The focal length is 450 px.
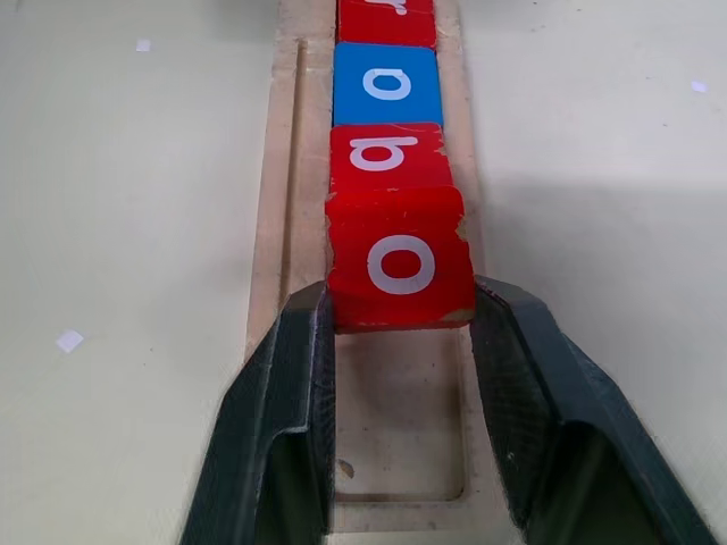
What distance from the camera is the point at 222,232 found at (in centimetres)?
12.2

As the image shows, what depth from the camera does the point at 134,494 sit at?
0.319 feet

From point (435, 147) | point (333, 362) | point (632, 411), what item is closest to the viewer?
point (632, 411)

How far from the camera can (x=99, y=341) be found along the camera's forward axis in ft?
0.359

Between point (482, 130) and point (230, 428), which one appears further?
point (482, 130)

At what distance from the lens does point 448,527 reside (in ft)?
0.315

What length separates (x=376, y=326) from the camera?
0.090 meters

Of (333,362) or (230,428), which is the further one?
(333,362)

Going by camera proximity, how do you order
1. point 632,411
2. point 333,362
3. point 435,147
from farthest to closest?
point 435,147 > point 333,362 > point 632,411

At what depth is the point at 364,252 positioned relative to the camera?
9.5 centimetres

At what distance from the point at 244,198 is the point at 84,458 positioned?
74mm

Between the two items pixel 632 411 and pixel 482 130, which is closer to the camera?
pixel 632 411

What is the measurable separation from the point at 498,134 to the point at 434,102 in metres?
0.027

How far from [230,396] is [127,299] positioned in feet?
0.211

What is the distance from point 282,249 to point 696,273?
0.118 metres

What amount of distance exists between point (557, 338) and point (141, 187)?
113 mm

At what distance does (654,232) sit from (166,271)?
0.458 ft

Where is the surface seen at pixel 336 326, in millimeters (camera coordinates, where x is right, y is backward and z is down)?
(-4, -91, 11)

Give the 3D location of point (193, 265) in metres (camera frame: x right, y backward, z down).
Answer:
(-0.043, -0.118, -0.002)

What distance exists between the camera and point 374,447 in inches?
3.99

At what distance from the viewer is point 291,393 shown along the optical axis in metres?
0.064

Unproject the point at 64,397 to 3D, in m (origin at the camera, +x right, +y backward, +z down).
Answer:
(-0.069, -0.104, 0.030)

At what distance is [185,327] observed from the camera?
4.39 inches
